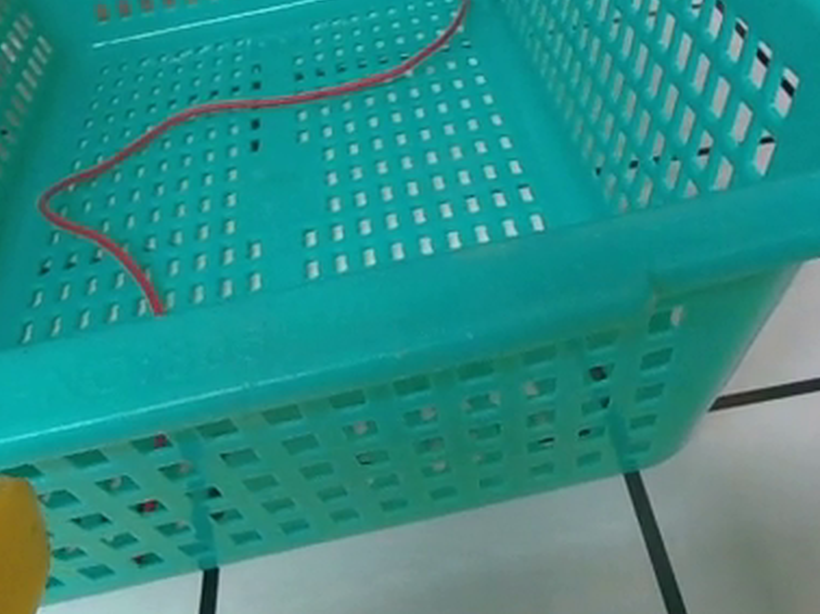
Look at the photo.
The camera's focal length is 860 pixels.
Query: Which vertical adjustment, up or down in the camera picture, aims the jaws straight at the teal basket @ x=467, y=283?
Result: Up
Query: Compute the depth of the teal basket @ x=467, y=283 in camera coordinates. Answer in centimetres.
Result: About 10.8 cm
